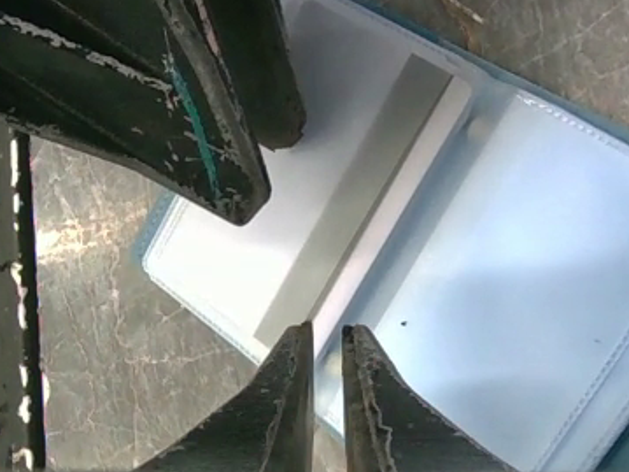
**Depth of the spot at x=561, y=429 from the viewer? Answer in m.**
The spot at x=561, y=429 sits about 0.165 m away.

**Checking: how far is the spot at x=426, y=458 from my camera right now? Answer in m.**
About 0.081 m from the camera.

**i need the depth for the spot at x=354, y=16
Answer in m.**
0.198 m, roughly.

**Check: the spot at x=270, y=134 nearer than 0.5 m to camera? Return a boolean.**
True

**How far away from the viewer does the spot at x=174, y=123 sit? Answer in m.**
That's 0.159 m.

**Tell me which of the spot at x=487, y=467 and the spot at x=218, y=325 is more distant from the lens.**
The spot at x=218, y=325 sits farther back.

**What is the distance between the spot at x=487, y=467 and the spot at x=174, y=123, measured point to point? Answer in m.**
About 0.105 m.

